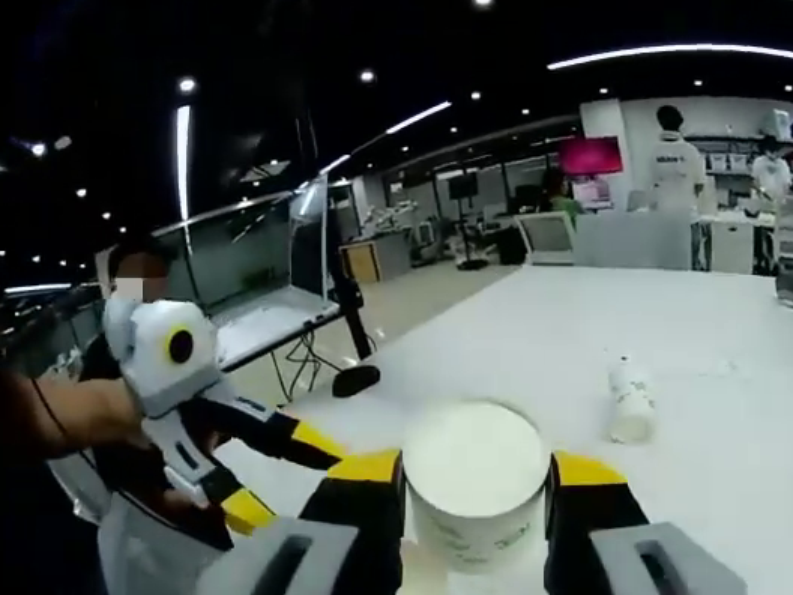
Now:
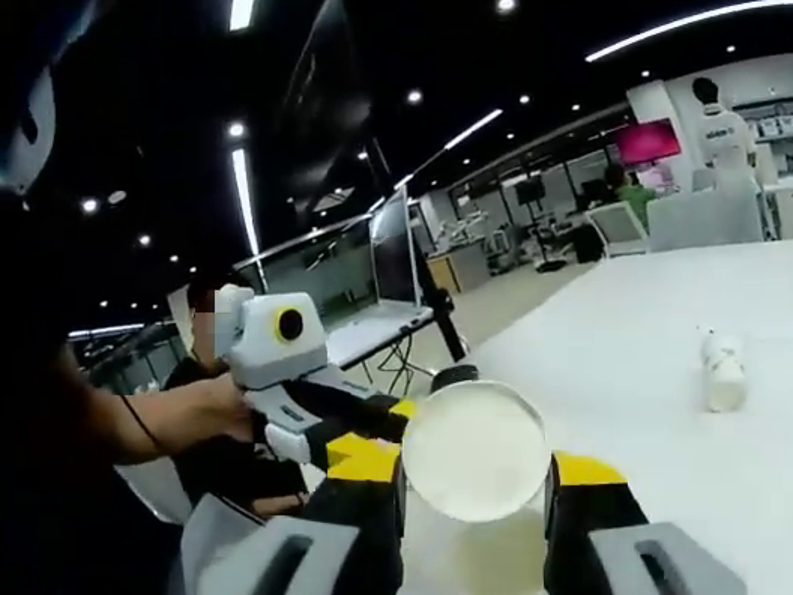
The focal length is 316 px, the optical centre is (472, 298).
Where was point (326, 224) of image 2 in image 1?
[257, 196]
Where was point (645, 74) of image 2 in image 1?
[603, 91]
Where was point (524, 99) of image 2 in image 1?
[476, 96]
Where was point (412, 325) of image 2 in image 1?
[316, 320]
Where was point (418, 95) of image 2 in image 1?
[371, 75]
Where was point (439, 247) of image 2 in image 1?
[364, 231]
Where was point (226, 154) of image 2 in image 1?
[172, 109]
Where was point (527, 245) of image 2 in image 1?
[452, 241]
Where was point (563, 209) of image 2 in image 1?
[493, 209]
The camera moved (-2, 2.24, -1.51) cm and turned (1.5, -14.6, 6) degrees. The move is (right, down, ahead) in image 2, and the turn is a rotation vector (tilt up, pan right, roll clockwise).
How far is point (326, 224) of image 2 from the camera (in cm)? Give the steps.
In image 1: (257, 196)
Lens distortion: too large to triangulate
Depth ≈ 533.0 cm
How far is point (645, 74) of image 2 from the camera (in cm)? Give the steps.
In image 1: (603, 91)
Lens distortion: too large to triangulate
Depth ≈ 332.3 cm
